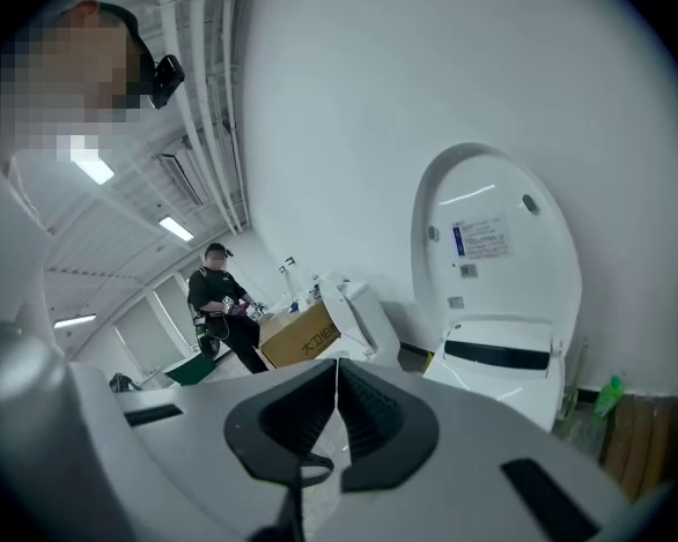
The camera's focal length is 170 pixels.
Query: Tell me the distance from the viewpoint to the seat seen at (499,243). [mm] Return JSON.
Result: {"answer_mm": 337}
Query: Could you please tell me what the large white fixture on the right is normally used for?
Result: It is a toilet, normally used for disposing of human bodily waste.
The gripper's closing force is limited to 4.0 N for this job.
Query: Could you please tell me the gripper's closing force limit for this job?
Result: The gripper's closing force limit is 4.0 N.
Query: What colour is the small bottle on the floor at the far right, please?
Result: Bright green.
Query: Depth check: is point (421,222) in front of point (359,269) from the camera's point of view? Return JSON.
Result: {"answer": true}
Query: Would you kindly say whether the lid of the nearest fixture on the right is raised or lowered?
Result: It is raised.
